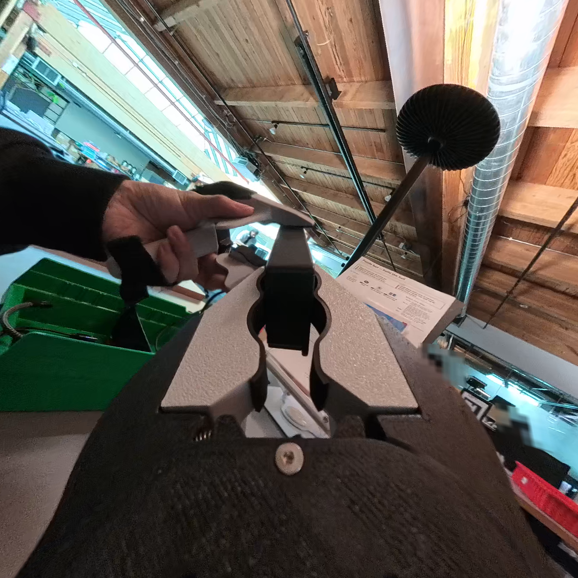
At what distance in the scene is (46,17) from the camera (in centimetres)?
384.2

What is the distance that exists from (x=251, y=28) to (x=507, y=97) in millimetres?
3285

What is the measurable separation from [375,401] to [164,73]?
239.30 inches

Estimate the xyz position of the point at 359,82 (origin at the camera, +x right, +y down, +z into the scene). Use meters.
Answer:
(0.831, -2.447, 2.867)

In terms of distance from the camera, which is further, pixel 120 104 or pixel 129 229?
pixel 120 104

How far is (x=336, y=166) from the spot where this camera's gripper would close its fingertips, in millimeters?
4765

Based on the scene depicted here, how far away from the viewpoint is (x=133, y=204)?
0.206 metres

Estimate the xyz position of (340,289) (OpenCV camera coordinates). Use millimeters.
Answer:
(23, 0, 109)

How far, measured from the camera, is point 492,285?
4.651 m

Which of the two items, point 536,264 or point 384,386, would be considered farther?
point 536,264

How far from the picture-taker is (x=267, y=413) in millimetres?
557

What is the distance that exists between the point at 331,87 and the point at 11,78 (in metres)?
5.188

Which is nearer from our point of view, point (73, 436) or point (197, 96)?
point (73, 436)

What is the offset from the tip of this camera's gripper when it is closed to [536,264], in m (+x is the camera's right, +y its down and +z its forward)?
(3.541, -0.341, 3.315)

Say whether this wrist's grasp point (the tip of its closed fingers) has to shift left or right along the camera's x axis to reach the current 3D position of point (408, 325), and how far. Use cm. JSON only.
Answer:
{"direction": "right", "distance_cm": 28.2}

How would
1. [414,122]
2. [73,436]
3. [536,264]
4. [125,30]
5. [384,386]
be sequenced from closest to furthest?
[384,386], [73,436], [414,122], [536,264], [125,30]

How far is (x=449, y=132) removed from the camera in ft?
3.203

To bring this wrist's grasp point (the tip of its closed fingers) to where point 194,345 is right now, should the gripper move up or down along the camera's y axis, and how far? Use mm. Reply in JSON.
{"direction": "down", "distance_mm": 33}

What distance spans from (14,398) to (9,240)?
0.166 m

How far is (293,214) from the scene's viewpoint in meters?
0.200

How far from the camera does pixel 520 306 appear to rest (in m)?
4.979

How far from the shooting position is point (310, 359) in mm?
553

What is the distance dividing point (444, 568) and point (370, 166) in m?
4.565

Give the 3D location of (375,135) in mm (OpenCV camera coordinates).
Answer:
(1243, -2191, 3471)

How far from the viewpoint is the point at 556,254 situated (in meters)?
3.341

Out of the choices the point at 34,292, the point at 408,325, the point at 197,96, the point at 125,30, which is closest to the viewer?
the point at 34,292

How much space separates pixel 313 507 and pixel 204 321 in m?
0.065
